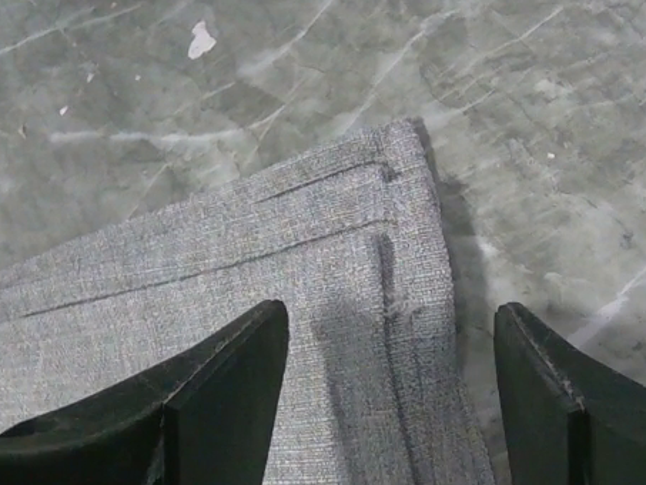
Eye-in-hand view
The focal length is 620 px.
[INFO] farther-by the spot at pixel (167,130) vs the spot at pixel (461,468): 6.6 cm
[INFO] measured depth of the spot at pixel (183,297): 19.3 cm
[INFO] the spot at pixel (395,86) camera range: 17.5 cm
[INFO] the spot at pixel (315,66) to the spot at pixel (461,468) straight line: 12.1 cm
[INFO] the spot at pixel (315,66) observed depth: 18.9 cm
